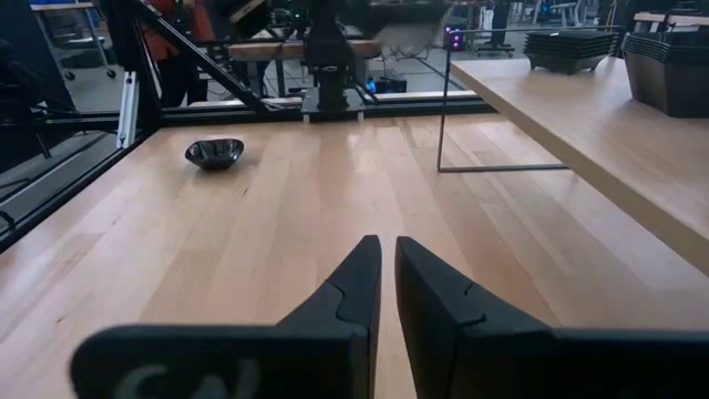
Q: Estimate the actual length of the glossy black teardrop-shaped mini dish.
A: Roughly 8.3 centimetres.
Q: How much distance separates the camera from the glossy black teardrop-shaped mini dish?
A: Roughly 56.8 centimetres.
